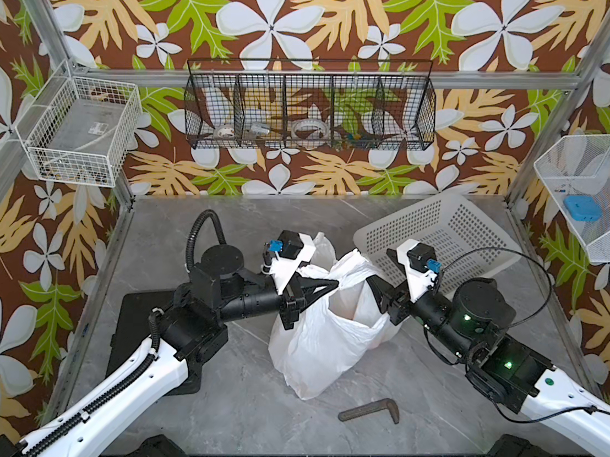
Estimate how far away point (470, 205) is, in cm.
107.8
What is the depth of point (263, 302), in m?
0.590
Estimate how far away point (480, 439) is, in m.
0.811
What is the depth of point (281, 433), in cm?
81.8
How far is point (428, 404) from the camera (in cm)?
85.1
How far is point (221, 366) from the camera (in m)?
0.905
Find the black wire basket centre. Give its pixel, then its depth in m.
(257, 103), 1.008 m
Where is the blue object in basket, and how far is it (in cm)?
(582, 208), 84.1 cm
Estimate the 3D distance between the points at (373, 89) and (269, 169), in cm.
38.6
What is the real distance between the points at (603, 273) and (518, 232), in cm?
30.7
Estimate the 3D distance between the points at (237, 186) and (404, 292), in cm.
76.6
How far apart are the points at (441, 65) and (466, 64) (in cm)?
5.8
